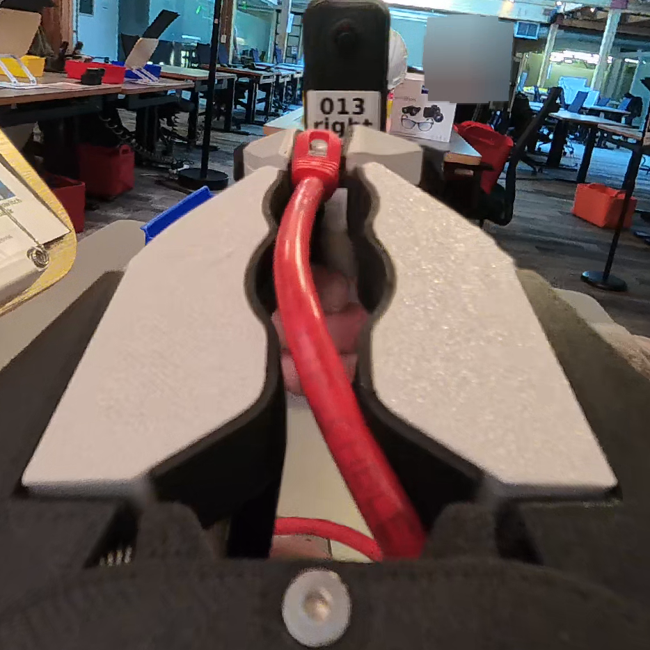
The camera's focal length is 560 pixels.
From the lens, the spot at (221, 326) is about 8.4 cm away.
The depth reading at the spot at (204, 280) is 9.1 cm.
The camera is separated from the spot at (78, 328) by 8.4 cm.
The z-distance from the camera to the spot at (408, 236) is 10.0 cm.
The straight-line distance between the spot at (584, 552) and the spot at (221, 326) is 5.2 cm.
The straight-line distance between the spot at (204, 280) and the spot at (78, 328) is 2.0 cm.
